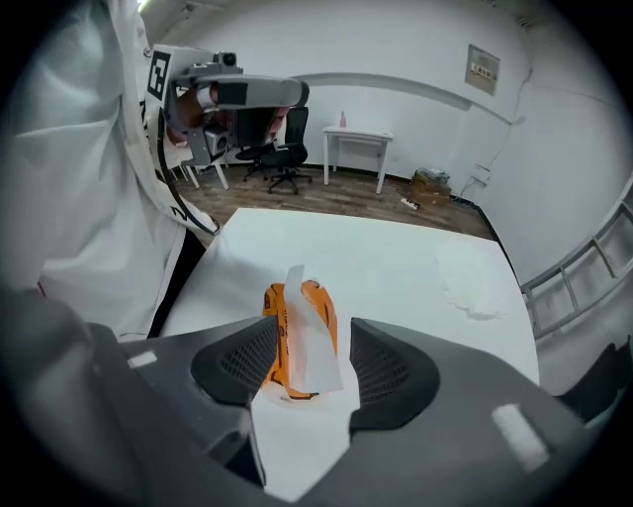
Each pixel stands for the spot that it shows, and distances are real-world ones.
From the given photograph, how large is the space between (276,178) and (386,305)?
2299mm

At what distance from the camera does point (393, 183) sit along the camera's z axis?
5.973 feet

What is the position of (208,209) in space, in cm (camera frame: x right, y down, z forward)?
(-158.6, -59.7, 178.5)

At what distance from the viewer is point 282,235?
1.181 ft

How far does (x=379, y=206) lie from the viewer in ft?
5.05

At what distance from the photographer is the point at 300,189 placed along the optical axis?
1844 millimetres

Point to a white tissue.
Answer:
(309, 341)

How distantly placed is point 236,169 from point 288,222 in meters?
3.00

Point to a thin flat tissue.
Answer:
(465, 292)

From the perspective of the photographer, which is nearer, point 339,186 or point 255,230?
point 255,230

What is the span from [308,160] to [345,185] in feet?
2.62

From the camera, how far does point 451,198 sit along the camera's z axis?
1.62 meters

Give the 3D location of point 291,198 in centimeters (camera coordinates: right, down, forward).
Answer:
(-34.2, -64.8, 174.4)

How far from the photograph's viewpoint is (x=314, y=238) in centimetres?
35.1

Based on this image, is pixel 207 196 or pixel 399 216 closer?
pixel 399 216

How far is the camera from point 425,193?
1.50 metres

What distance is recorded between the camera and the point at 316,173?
2.07 m

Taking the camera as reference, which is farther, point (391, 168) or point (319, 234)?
point (391, 168)

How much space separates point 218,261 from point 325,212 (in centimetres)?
133.4
